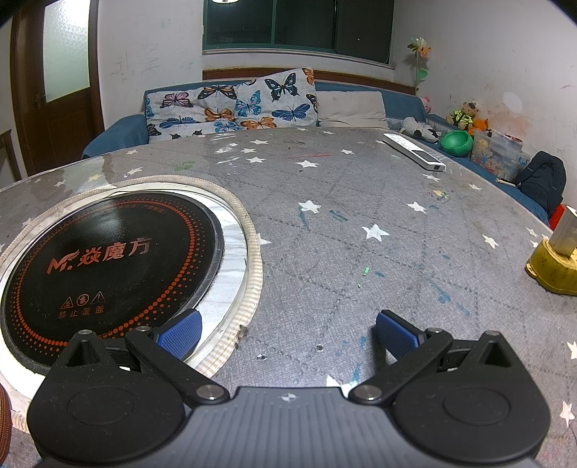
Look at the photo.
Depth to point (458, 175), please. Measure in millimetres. 389 mm
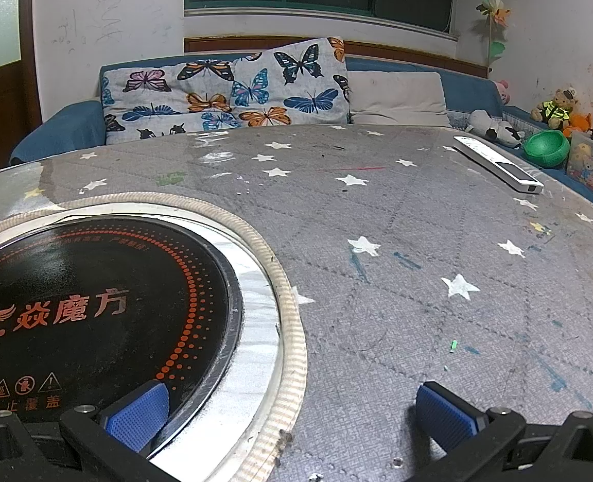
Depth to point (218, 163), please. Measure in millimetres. 379 mm
